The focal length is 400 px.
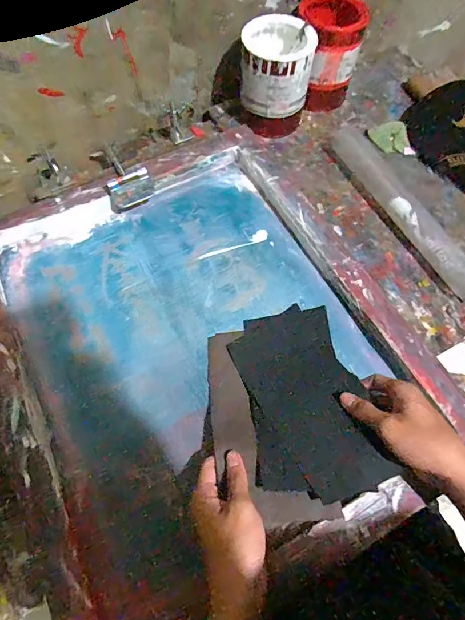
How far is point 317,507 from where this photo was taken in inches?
15.43

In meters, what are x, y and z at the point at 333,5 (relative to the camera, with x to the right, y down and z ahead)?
(0.157, -0.471, 0.614)

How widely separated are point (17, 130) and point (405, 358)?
2.093 ft

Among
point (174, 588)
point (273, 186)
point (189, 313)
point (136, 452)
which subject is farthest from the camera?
point (273, 186)

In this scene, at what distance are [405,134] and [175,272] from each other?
0.472 meters

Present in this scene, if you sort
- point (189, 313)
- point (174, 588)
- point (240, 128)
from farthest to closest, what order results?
1. point (240, 128)
2. point (189, 313)
3. point (174, 588)

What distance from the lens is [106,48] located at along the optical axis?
0.594m

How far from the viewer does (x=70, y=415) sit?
0.448 meters

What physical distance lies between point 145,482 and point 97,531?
62mm

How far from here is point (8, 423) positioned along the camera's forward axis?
1.433 feet

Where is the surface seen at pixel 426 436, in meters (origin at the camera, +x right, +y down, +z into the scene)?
(0.177, 0.116, 0.363)

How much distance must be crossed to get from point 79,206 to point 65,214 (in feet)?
0.079

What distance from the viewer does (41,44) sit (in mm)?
552

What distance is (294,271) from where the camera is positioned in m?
0.557

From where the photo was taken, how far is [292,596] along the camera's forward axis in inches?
14.21

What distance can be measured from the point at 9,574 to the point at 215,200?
1.707 feet

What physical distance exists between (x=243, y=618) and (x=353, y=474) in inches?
6.42

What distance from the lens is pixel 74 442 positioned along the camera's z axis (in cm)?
43.5

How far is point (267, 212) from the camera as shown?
60.4 centimetres

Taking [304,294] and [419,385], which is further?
[304,294]

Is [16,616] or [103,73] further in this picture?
[103,73]

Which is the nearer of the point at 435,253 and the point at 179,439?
the point at 179,439

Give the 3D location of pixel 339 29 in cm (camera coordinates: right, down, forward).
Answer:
(16.9, -44.4, 62.8)
